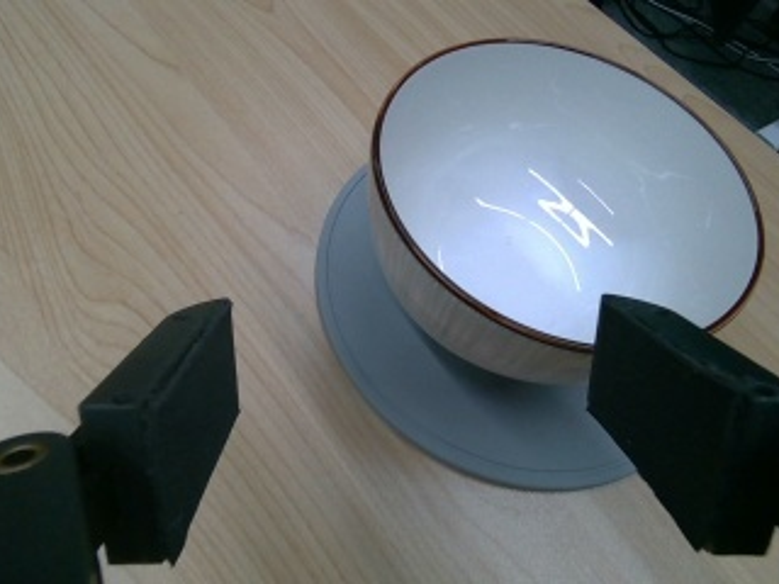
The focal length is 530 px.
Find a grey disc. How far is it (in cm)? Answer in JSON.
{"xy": [507, 429], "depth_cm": 18.1}
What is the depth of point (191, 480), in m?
0.076
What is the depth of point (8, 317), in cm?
17.8
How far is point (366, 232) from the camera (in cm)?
21.2
